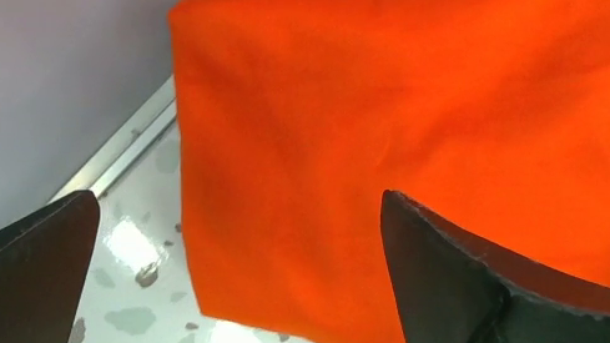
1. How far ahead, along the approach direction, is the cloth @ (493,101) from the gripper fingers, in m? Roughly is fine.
0.07 metres
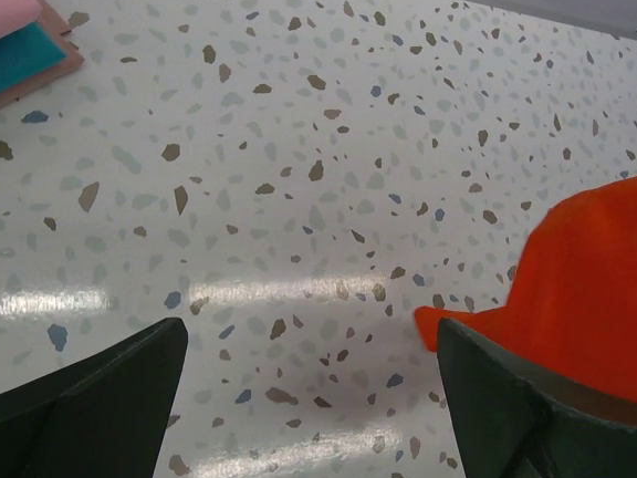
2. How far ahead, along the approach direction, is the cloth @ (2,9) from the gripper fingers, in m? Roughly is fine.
0.22 metres
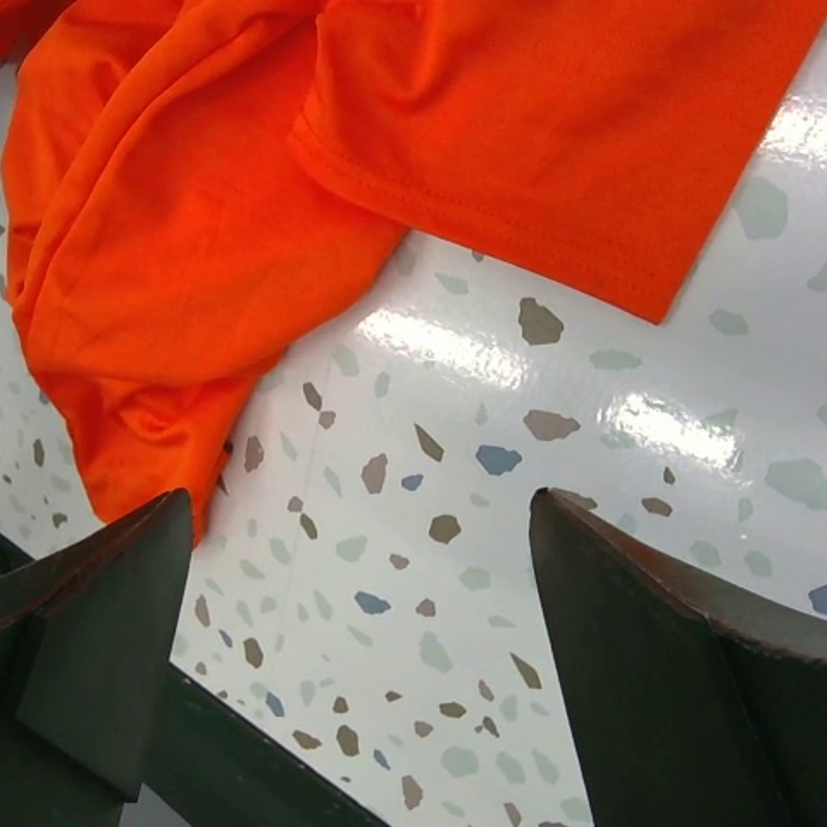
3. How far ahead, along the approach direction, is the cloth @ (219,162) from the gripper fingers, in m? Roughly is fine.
0.17 metres
